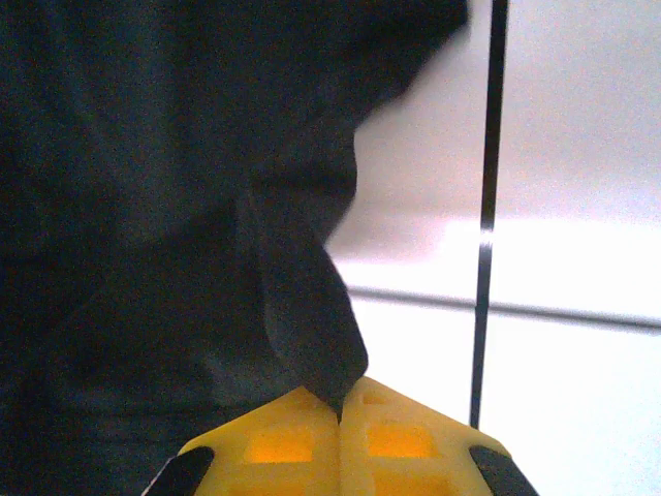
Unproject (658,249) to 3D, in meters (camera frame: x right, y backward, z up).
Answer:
(0.090, -0.110, 0.001)

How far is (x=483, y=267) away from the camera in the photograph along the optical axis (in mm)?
132

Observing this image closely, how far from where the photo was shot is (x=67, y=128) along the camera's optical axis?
0.169 m

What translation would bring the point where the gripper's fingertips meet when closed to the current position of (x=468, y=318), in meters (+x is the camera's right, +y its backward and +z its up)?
(0.046, -0.050, 0.011)

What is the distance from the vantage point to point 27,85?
0.165 meters

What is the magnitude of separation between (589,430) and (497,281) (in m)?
0.069

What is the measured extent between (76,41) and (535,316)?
0.618 ft

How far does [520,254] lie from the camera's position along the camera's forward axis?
12.5cm

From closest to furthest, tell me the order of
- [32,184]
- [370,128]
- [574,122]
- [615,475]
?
[574,122] < [370,128] < [615,475] < [32,184]

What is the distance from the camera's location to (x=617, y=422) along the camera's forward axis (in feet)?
0.461

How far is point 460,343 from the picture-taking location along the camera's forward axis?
0.149 m

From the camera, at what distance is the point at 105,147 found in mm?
164

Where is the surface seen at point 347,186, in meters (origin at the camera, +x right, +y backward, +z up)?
(0.006, -0.141, 0.023)

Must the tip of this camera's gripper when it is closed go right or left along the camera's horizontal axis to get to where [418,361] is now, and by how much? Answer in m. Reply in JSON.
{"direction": "right", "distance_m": 0.033}

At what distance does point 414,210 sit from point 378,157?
0.81 inches

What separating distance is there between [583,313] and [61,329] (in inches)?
9.37

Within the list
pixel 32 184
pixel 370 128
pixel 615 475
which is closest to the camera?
pixel 370 128

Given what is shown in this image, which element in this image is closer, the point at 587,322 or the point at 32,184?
the point at 587,322

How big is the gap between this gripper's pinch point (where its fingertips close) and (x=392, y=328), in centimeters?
6.8

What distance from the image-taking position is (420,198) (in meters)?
0.129

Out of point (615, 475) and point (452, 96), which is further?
point (615, 475)

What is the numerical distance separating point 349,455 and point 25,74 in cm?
19.1

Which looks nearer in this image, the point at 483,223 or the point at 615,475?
the point at 483,223

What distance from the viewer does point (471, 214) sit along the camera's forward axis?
4.93 inches

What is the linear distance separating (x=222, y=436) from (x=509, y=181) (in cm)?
9.9

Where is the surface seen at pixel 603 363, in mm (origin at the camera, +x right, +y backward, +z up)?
(89, -132, -36)

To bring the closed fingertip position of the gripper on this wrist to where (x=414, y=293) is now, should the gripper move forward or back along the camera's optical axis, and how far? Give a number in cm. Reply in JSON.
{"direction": "forward", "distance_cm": 5.3}
